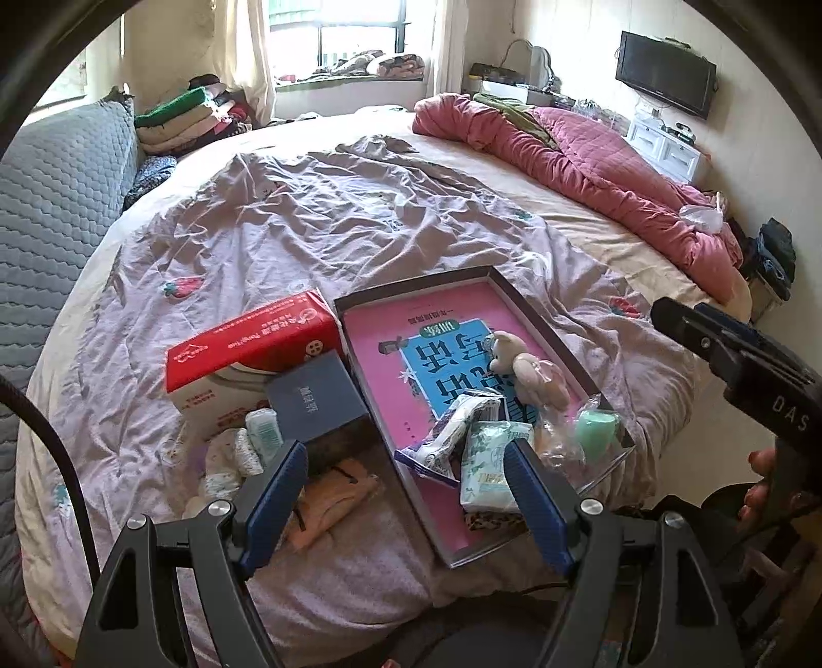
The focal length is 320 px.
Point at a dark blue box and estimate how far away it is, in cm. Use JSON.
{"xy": [318, 401], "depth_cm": 25.0}
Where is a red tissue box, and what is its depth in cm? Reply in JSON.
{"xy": [246, 339], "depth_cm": 26.1}
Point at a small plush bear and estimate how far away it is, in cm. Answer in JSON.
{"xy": [529, 370], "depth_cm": 27.7}
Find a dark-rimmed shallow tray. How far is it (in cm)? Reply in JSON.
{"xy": [514, 295], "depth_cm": 39.0}
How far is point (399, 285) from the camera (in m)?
0.383
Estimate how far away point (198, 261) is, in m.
0.462
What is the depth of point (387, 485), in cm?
26.2
